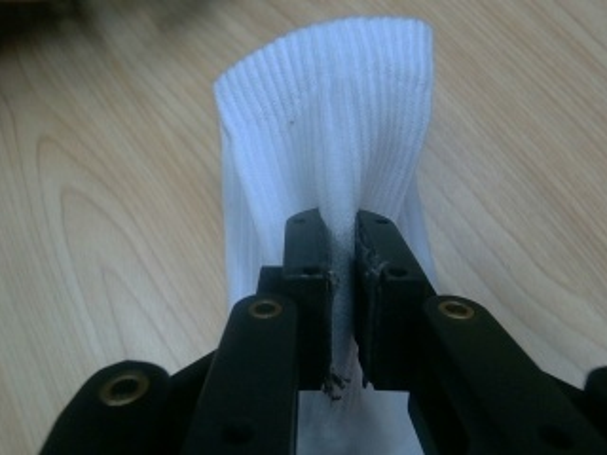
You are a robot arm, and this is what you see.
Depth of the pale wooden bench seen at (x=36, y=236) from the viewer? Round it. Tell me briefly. About 0.16 meters.
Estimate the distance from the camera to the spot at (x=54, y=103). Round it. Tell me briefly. Somewhere near 0.18 meters.
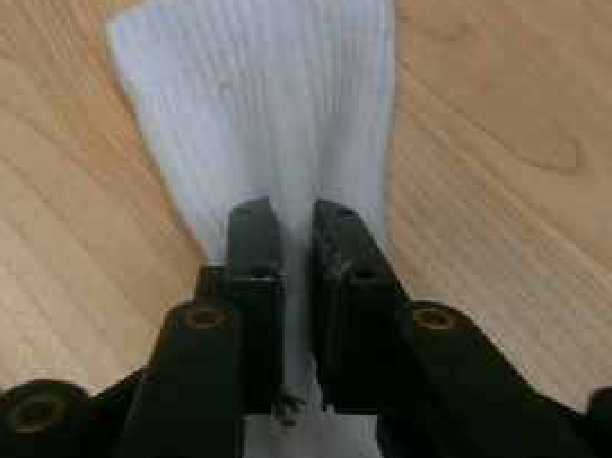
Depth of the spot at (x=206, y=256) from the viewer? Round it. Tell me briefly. About 0.10 meters.
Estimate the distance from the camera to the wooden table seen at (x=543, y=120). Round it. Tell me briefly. Somewhere near 0.13 meters.
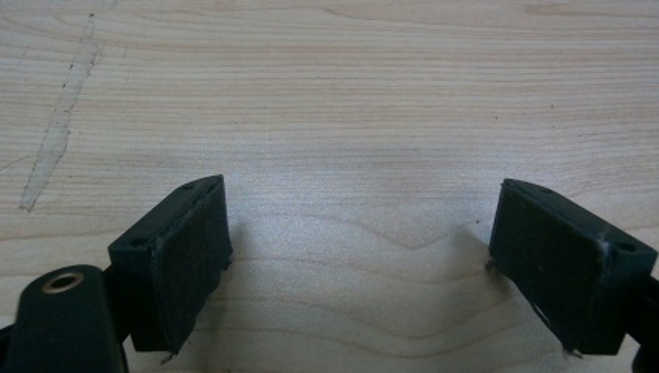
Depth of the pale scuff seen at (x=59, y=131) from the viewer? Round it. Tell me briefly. About 0.12 meters.
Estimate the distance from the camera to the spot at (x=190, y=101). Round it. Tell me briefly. Somewhere near 0.13 meters.
